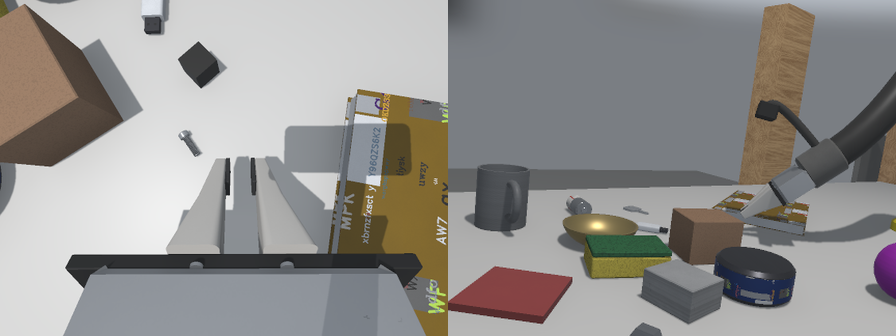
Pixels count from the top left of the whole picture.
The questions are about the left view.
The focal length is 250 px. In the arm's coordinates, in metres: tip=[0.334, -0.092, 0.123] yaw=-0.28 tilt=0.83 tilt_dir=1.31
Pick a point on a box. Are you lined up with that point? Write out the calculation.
Box: pixel (37, 93)
Going straight down, the gripper lands at: (241, 168)
Offset right in the picture: about -0.113 m
Offset up in the picture: about 0.039 m
Picture right, in the arm's axes = (cos(yaw), sin(yaw)) = (cos(-0.28), sin(-0.28)) = (0.961, -0.276)
Picture up, in the arm's axes = (-sin(yaw), cos(yaw)) = (0.276, 0.961)
Move = offset right * picture right + offset up * picture up = -0.113 * (0.961, -0.276) + 0.039 * (0.276, 0.961) = (-0.098, 0.069) m
New position = tip + move = (0.334, -0.092) + (-0.098, 0.069) = (0.236, -0.023) m
Length of the move = sqrt((-0.098)^2 + 0.069^2) = 0.120 m
Lined up (within 0.02 m)? 0.120 >= 0.02, so no
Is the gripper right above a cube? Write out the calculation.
Cube: pixel (199, 65)
Going straight down, the gripper lands at: (241, 168)
Offset right in the picture: about -0.028 m
Offset up in the picture: about 0.071 m
Picture right, in the arm's axes = (cos(yaw), sin(yaw)) = (cos(-0.28), sin(-0.28)) = (0.961, -0.276)
Picture up, in the arm's axes = (-sin(yaw), cos(yaw)) = (0.276, 0.961)
Move = offset right * picture right + offset up * picture up = -0.028 * (0.961, -0.276) + 0.071 * (0.276, 0.961) = (-0.007, 0.076) m
New position = tip + move = (0.334, -0.092) + (-0.007, 0.076) = (0.327, -0.016) m
Length of the move = sqrt((-0.007)^2 + 0.076^2) = 0.076 m
Lined up (within 0.02 m)? 0.076 >= 0.02, so no
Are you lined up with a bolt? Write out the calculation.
Bolt: pixel (189, 142)
Going straight down, the gripper lands at: (241, 168)
Offset right in the picture: about -0.038 m
Offset up in the picture: about 0.018 m
Picture right, in the arm's axes = (cos(yaw), sin(yaw)) = (cos(-0.28), sin(-0.28)) = (0.961, -0.276)
Picture up, in the arm's axes = (-sin(yaw), cos(yaw)) = (0.276, 0.961)
Move = offset right * picture right + offset up * picture up = -0.038 * (0.961, -0.276) + 0.018 * (0.276, 0.961) = (-0.032, 0.028) m
New position = tip + move = (0.334, -0.092) + (-0.032, 0.028) = (0.302, -0.064) m
Length of the move = sqrt((-0.032)^2 + 0.028^2) = 0.043 m
Lined up (within 0.02 m)? 0.043 >= 0.02, so no
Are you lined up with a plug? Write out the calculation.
Plug: pixel (154, 3)
Going straight down, the gripper lands at: (241, 168)
Offset right in the picture: about -0.066 m
Offset up in the picture: about 0.129 m
Picture right, in the arm's axes = (cos(yaw), sin(yaw)) = (cos(-0.28), sin(-0.28)) = (0.961, -0.276)
Picture up, in the arm's axes = (-sin(yaw), cos(yaw)) = (0.276, 0.961)
Move = offset right * picture right + offset up * picture up = -0.066 * (0.961, -0.276) + 0.129 * (0.276, 0.961) = (-0.028, 0.142) m
New position = tip + move = (0.334, -0.092) + (-0.028, 0.142) = (0.306, 0.050) m
Length of the move = sqrt((-0.028)^2 + 0.142^2) = 0.145 m
Lined up (within 0.02 m)? 0.145 >= 0.02, so no
